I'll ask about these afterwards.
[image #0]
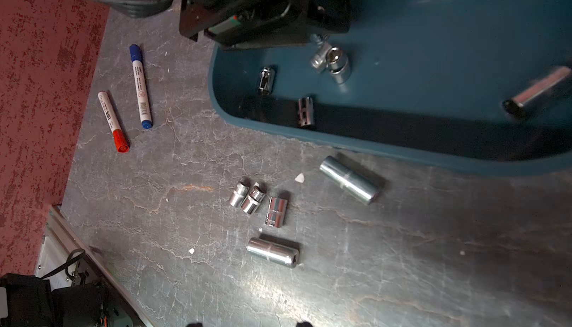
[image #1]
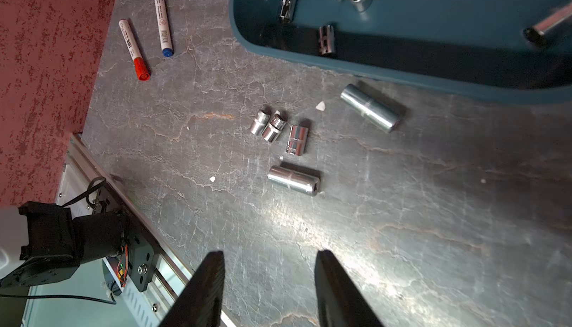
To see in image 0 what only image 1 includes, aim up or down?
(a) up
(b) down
b
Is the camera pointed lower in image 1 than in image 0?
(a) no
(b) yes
b
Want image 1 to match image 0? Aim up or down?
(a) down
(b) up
b
